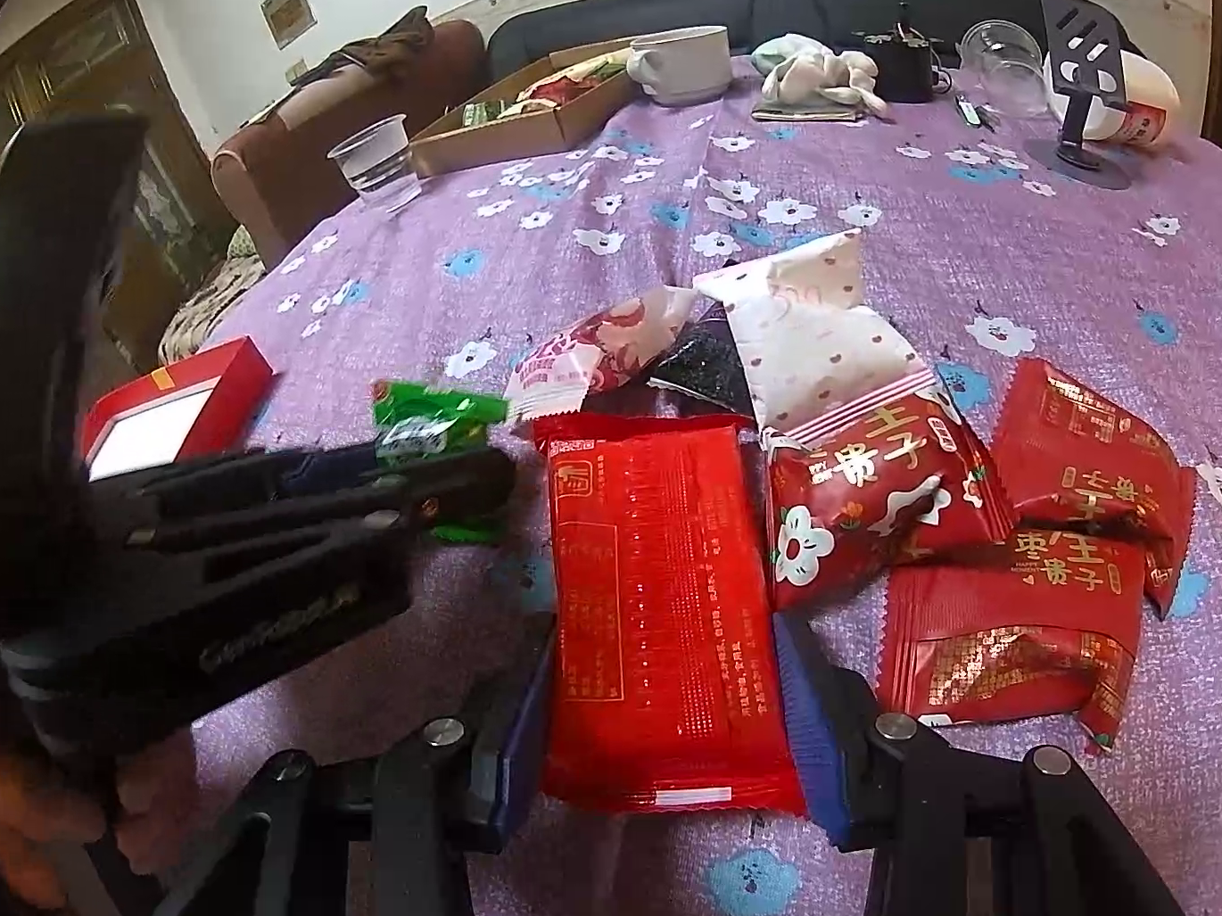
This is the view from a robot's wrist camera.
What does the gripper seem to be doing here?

It seems to be picking up or placing a wrapped packet on a cloth-covered surface.

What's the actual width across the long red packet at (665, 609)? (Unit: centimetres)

4.6 centimeters

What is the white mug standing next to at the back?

It is next to an open cardboard box with packets inside.

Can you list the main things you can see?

There are red, green, pink and black wrapped snacks, a red box, a clear plastic cup, a white mug, a cardboard box and a black slotted spatula on a flowery purple cloth.

